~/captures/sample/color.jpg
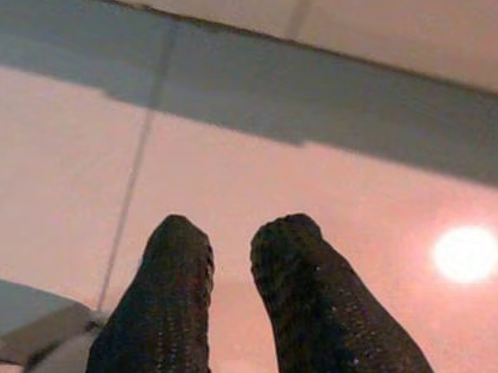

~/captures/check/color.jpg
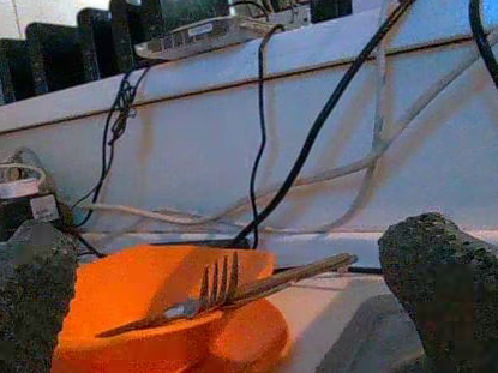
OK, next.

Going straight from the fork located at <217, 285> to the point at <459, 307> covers 197 mm.
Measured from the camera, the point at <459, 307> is 82 mm away.
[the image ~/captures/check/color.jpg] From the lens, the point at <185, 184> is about 531 mm away.
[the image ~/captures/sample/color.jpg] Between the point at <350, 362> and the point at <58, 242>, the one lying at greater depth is the point at <58, 242>.
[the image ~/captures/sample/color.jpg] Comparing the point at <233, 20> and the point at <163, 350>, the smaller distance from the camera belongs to the point at <163, 350>.
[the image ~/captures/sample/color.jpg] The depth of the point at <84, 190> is 604 mm.
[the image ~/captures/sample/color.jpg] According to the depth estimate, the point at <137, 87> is 623 mm from the camera.
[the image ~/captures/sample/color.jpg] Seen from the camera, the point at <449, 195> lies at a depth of 647 mm.
